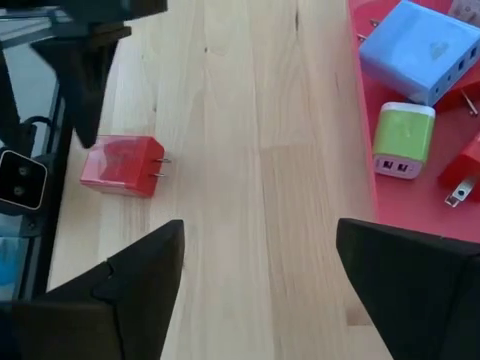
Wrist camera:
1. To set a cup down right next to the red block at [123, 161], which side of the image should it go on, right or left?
left
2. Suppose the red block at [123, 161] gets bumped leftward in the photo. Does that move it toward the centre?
no
